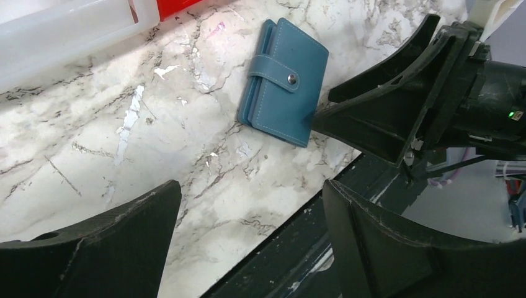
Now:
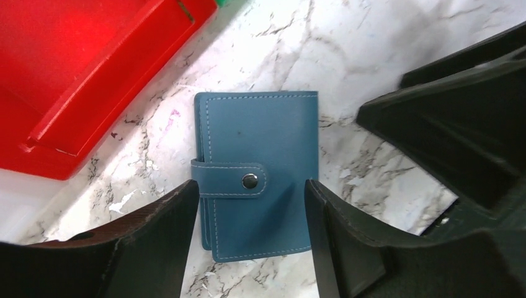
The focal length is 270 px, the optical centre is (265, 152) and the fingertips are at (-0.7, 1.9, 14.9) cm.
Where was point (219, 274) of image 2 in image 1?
[220, 156]
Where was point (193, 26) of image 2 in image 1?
out of view
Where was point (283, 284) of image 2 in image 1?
[261, 180]
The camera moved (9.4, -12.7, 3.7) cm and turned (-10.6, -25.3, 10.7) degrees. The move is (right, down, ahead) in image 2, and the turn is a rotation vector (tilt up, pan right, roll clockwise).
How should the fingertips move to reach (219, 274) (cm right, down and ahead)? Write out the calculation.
In image 1: (220, 156)
Lens distortion: small
Corrected for the turn = (220, 156) rotated by (10.6, 25.3, -10.7) degrees = (338, 102)
Parallax in y = 102 - 274 = -172 px
Pixels from centre = 102 - 152 = -50 px
Depth = (focal length · move down - pixels from centre · move ahead) / parallax = (270 · (-12.7) - (-50) · 3.7) / (-172) = (-3429 - (-185)) / (-172) = -3244 / (-172) = 18.9 cm
Right of the camera = (x - centre x) · depth / focal length = (219 - 265) · 18.9 / 270 = -3.2 cm
Down from the camera = (y - centre y) · depth / focal length = (274 - 152) · 18.9 / 270 = 8.5 cm
From the fingertips = (right, down, depth) - fingertips = (-3.2, 8.5, 18.9) - (-0.7, 1.9, 14.9) = (-2.5, 6.6, 4.0) cm
Would the fingertips close on that exact spot? no
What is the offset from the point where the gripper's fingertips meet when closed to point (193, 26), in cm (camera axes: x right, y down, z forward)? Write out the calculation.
In image 1: out of view, so can't triangulate
Estimated depth ≈ 13.4 cm
Right of the camera = (x - centre x) · depth / focal length = (193 - 265) · 13.4 / 270 = -3.6 cm
Down from the camera = (y - centre y) · depth / focal length = (26 - 152) · 13.4 / 270 = -6.3 cm
From the fingertips = (right, down, depth) - fingertips = (-3.6, -6.3, 13.4) - (-0.7, 1.9, 14.9) = (-2.9, -8.2, -1.5) cm
Would the fingertips close on that exact spot? no
